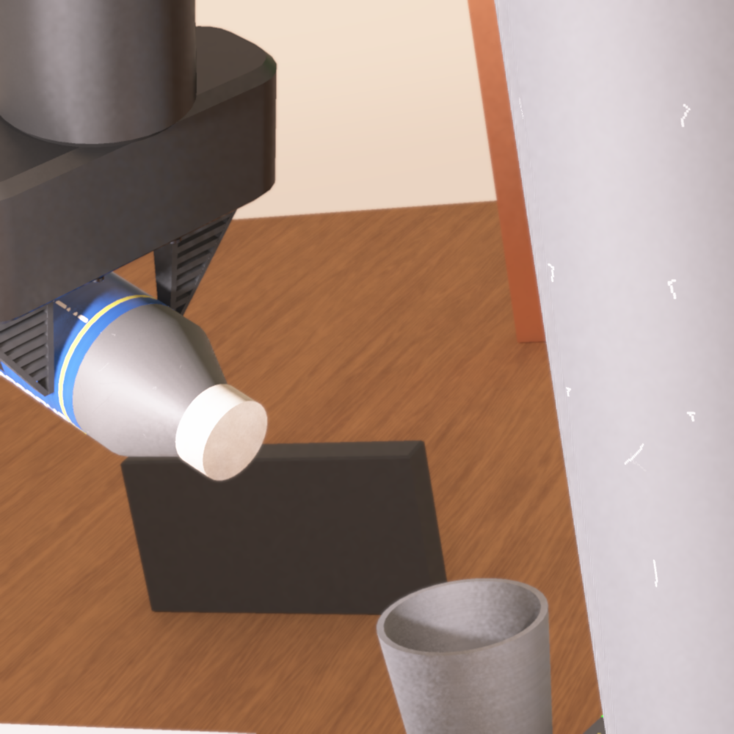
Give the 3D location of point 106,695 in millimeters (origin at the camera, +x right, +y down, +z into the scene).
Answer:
(-378, 477, 2881)

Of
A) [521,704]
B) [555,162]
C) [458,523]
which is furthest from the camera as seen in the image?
[458,523]

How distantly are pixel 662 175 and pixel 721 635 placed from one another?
0.062m

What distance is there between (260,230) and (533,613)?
4.711 metres

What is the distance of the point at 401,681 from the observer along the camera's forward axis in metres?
0.820

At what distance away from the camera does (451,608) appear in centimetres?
86.7

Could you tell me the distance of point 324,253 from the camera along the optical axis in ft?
16.918

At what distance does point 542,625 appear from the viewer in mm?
817

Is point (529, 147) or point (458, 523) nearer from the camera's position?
point (529, 147)

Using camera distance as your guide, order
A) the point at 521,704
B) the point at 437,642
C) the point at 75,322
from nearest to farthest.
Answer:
the point at 75,322, the point at 521,704, the point at 437,642

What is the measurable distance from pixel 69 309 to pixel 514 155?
337.7 cm

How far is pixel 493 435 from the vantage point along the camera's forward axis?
365.2 cm

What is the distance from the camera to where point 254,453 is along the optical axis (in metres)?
0.679

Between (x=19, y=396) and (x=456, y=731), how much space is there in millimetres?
3655

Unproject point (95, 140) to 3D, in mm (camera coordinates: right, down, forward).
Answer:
(-84, -70, 613)

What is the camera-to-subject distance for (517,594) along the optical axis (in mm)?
854

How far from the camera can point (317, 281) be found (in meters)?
4.901

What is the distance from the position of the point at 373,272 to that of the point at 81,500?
141.5cm

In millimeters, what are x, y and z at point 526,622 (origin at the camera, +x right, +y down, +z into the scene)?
(69, 110, 853)

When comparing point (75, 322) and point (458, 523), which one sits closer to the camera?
point (75, 322)

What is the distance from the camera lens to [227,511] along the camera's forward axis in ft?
9.908

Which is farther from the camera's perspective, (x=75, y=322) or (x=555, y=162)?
(x=75, y=322)

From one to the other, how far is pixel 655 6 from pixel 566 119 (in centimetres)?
2.1
